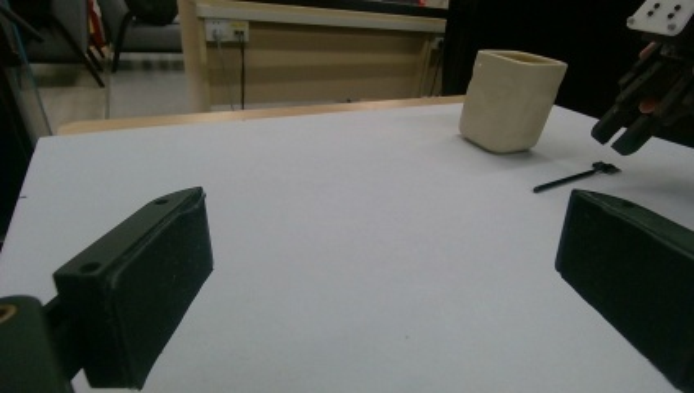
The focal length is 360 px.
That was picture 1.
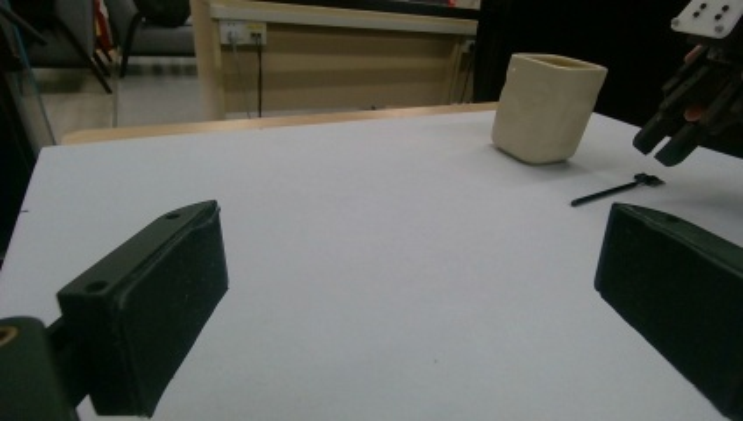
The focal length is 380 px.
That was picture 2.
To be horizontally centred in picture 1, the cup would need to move left.
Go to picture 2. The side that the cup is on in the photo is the right.
